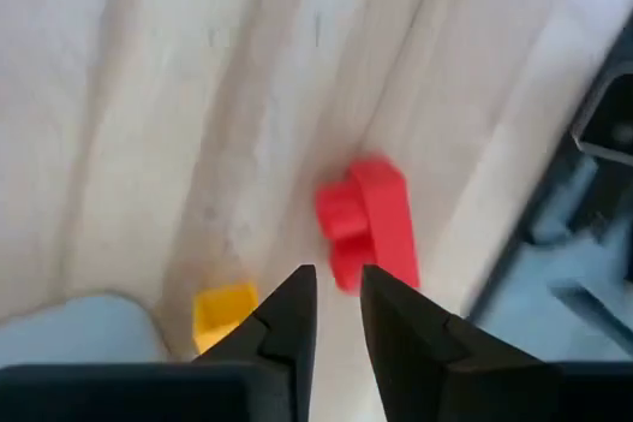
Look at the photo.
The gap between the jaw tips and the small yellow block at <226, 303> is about 100 mm.
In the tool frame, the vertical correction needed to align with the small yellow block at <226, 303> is 55 mm down.
